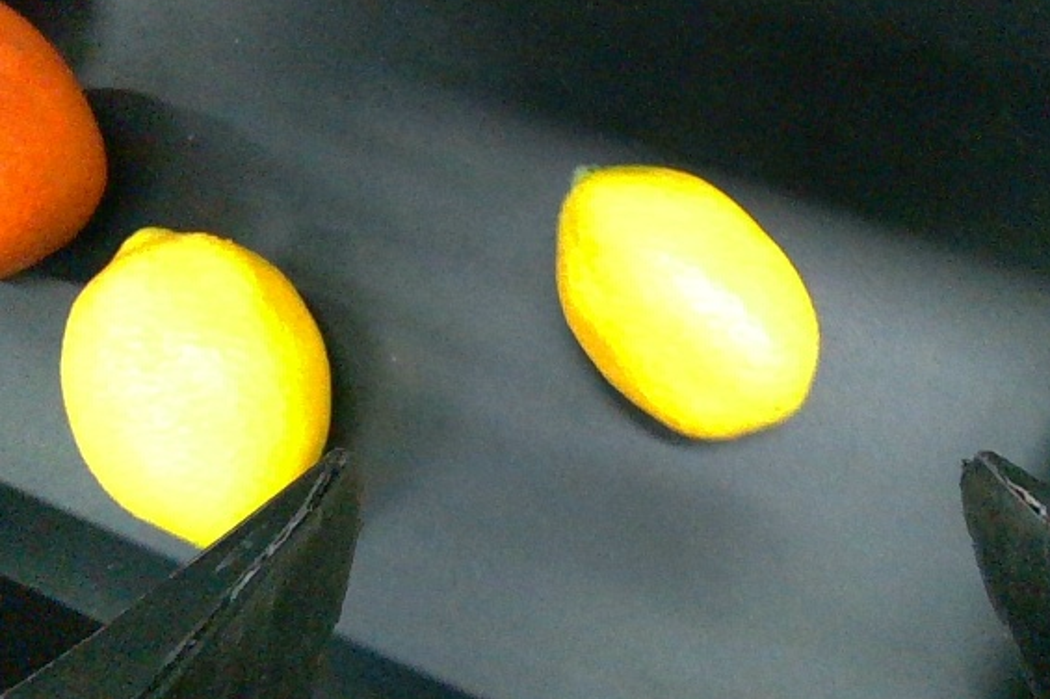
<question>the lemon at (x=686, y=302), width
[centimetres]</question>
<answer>To fit around the lemon at (x=686, y=302), the fingers should spread 6.0 cm.</answer>
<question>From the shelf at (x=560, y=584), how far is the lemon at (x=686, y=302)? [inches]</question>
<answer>The distance of the shelf at (x=560, y=584) from the lemon at (x=686, y=302) is about 4.1 in.</answer>
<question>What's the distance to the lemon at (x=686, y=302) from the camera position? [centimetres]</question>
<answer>The range from the camera to the lemon at (x=686, y=302) is 18.7 cm.</answer>
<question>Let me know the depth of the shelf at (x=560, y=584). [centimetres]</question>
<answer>In this image, the depth of the shelf at (x=560, y=584) is roughly 23.1 cm.</answer>
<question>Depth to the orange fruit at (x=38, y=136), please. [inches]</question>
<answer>Looking through the camera, the orange fruit at (x=38, y=136) is about 8.7 in away.</answer>
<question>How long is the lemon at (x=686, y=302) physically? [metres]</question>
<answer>The longest side of the lemon at (x=686, y=302) is approximately 0.085 m.</answer>
